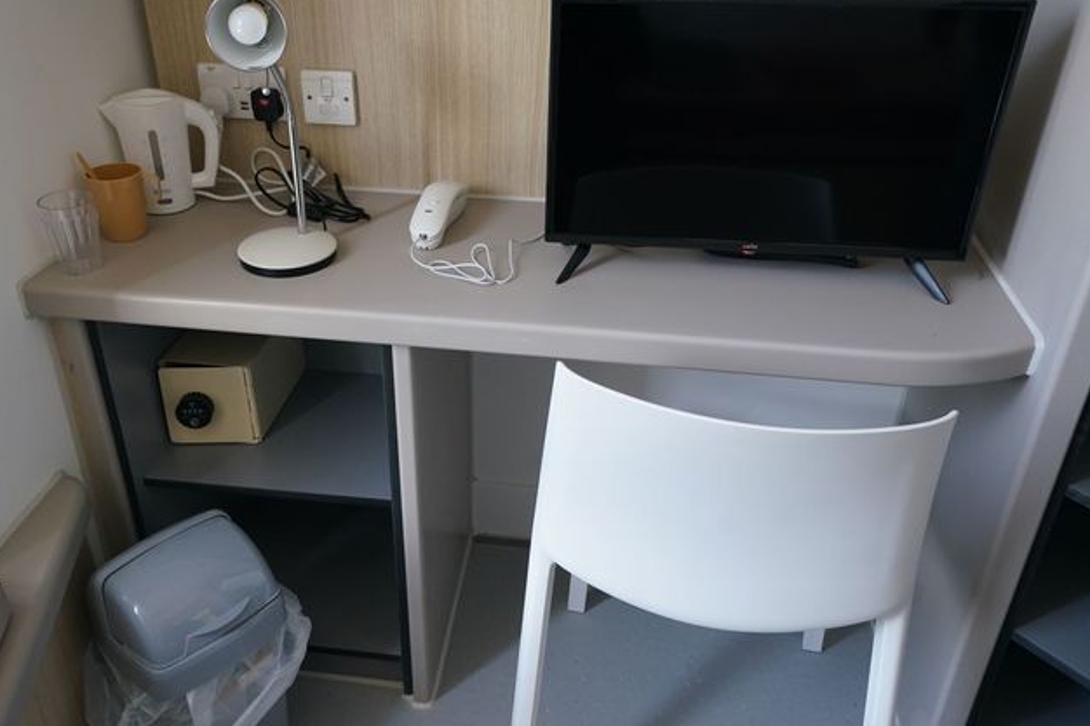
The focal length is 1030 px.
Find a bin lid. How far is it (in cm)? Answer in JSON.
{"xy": [181, 591], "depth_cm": 129.9}
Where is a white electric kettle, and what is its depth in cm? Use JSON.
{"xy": [166, 143], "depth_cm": 149.4}
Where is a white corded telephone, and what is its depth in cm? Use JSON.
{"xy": [436, 227], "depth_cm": 143.6}
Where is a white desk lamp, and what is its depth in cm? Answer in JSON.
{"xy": [260, 47], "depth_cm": 130.2}
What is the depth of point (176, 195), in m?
1.53
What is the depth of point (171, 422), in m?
1.53
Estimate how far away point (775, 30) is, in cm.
128.7
